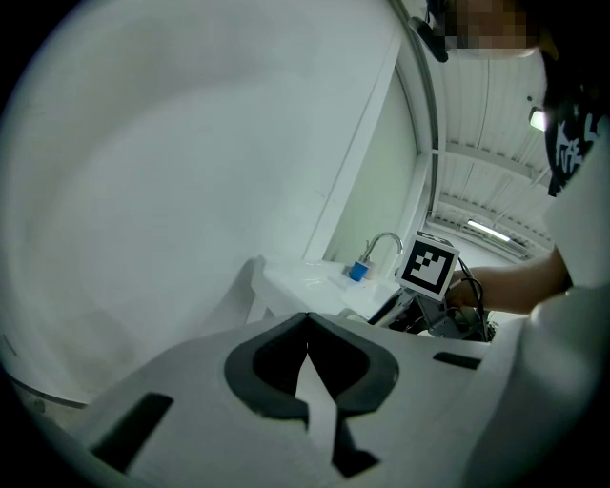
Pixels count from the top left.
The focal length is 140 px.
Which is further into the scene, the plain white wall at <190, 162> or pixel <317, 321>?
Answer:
The plain white wall at <190, 162> is the farther one.
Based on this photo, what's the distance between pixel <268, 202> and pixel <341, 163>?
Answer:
Looks like 25.9 centimeters.
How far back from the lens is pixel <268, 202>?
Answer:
Maybe 28.7 centimeters.
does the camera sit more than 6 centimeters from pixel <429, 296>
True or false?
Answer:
True.
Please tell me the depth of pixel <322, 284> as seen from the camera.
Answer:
Somewhere near 43.2 centimeters.
